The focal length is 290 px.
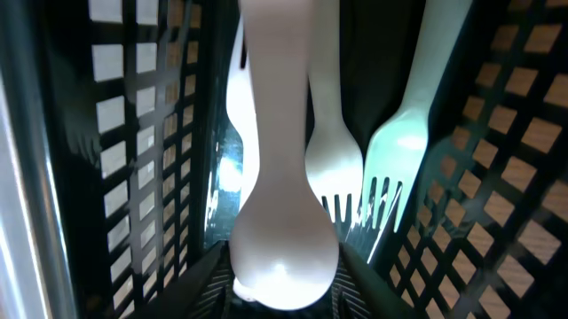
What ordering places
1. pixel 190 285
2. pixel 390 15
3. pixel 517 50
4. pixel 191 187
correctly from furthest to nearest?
pixel 191 187
pixel 390 15
pixel 517 50
pixel 190 285

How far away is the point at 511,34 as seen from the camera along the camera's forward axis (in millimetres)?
93

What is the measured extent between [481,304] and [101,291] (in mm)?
113

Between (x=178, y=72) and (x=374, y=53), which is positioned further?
(x=374, y=53)

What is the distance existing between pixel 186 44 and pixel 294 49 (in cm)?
3.9

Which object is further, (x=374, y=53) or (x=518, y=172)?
(x=374, y=53)

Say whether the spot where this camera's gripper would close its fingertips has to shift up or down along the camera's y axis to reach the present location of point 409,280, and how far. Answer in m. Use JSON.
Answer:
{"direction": "down", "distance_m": 0.020}

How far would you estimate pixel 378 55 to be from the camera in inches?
4.71

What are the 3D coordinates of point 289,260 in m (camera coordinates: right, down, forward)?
(0.002, 0.029, 0.083)

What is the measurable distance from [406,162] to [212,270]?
95 mm

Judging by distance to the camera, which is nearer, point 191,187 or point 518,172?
point 518,172

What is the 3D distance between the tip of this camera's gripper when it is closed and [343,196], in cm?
5.7

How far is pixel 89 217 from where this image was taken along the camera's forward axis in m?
0.069

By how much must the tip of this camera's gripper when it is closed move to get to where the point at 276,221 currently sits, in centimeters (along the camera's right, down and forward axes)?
(-0.1, -1.6, -1.0)

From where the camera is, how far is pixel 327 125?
12.6 centimetres

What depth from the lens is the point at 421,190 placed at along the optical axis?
12.9cm

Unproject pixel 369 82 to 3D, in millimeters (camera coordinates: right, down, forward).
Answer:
(38, -33, 124)

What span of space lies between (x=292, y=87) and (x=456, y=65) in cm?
6.7

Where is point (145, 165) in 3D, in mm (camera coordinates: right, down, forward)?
(-42, 2, 89)

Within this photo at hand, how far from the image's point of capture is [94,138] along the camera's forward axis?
65 mm

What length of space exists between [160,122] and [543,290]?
0.381 ft

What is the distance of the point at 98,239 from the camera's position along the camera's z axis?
0.243 ft

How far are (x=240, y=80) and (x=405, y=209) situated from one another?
97mm

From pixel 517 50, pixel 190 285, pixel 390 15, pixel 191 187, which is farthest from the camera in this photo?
pixel 191 187

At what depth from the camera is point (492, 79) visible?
0.098 meters

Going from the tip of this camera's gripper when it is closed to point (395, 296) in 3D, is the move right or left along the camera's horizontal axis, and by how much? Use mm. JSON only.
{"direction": "right", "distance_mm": 26}

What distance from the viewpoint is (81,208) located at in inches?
2.60
